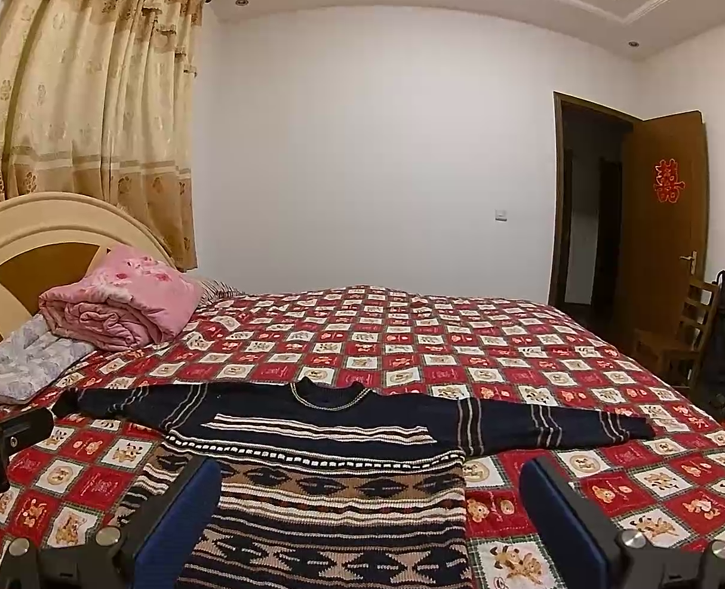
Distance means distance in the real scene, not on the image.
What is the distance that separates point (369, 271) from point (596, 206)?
244.6 cm

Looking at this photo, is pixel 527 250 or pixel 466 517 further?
pixel 527 250

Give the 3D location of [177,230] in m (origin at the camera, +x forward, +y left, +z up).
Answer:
(1.761, 0.976, 0.374)

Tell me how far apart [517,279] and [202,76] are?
95.52 inches

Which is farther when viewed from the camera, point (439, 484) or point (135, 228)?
point (135, 228)

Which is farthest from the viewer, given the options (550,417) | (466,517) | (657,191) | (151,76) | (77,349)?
(657,191)

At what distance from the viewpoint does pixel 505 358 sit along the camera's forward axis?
2.834ft

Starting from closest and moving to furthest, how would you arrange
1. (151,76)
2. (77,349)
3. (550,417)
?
(550,417) → (77,349) → (151,76)

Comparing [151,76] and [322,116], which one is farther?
[322,116]

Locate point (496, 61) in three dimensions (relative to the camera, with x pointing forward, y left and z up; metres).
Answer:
(1.963, -0.859, 1.592)

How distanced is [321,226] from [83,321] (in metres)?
1.42

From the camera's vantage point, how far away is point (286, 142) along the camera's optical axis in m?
2.00

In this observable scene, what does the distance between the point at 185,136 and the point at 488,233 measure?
1.88 metres

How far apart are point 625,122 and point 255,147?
2.67 metres

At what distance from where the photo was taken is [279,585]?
259 mm

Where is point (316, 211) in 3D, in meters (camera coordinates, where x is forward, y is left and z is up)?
(2.068, 0.264, 0.483)

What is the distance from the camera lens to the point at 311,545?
1.041ft

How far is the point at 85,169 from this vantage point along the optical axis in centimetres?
111.0

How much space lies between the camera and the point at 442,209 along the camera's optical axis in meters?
2.14

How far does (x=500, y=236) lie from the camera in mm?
2191

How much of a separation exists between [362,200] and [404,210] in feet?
0.81

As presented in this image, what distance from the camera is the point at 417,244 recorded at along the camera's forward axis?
7.050 ft

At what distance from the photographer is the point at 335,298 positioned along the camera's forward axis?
1548mm
